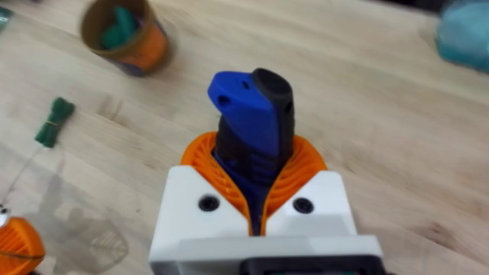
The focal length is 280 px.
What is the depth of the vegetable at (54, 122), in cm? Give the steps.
Actual span ≈ 10.4 cm
Edges: (43, 145), (66, 100)
Span in pixels = √((66 − 43)² + (145 − 100)²) = 51 px
Depth = focal length × actual span ÷ span in pixels = 280 × 10.4 ÷ 51 = 57.1 cm
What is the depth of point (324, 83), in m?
0.525
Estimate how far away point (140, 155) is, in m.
0.531
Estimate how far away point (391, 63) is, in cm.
51.8
